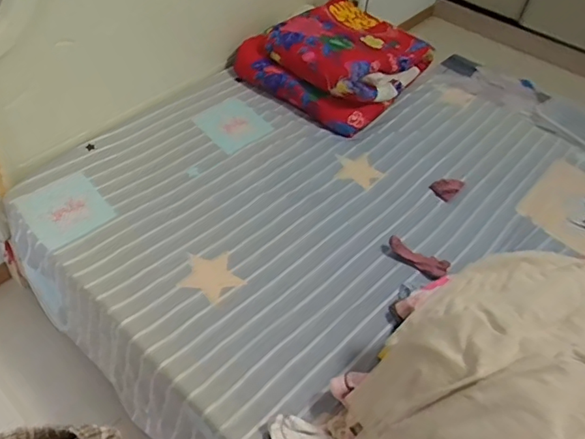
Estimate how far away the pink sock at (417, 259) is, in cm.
133.8
